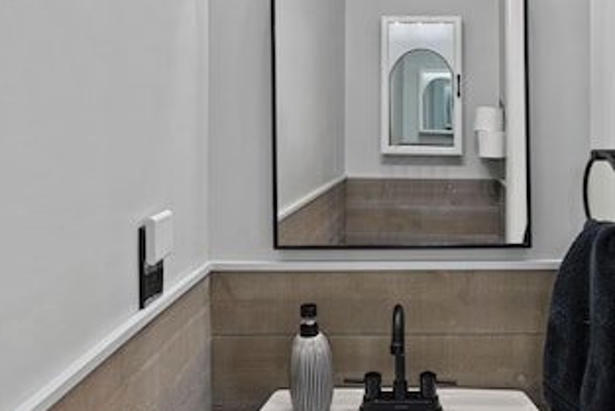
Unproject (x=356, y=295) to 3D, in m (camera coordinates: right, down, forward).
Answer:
(0.11, 0.20, 1.46)

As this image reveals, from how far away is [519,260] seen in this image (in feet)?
4.72

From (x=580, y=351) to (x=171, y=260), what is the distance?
786 millimetres

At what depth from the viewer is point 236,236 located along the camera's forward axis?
150 cm

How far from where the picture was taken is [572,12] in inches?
54.4

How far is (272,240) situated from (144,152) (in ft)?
1.55

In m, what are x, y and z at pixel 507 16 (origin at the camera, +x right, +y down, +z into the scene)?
(0.46, -0.43, 1.40)

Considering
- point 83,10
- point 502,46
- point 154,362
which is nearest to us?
point 83,10

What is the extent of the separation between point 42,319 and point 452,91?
3.28 ft

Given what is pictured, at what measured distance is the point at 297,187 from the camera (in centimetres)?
149

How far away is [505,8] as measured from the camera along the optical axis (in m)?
1.40

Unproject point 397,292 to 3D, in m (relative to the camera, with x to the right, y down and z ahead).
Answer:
(0.20, 0.19, 1.45)

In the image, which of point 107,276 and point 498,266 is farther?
point 498,266

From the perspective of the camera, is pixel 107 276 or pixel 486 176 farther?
pixel 486 176

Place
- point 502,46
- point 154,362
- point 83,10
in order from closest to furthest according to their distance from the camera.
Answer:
point 83,10, point 154,362, point 502,46

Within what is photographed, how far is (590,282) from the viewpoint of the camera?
1162 millimetres

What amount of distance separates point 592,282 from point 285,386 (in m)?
0.71

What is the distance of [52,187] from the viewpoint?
2.66 ft

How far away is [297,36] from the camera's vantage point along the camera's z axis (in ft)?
4.81

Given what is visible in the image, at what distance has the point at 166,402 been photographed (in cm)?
123

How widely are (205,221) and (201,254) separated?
77 millimetres

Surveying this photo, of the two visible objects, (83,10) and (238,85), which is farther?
(238,85)

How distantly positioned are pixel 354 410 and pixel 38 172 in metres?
0.88
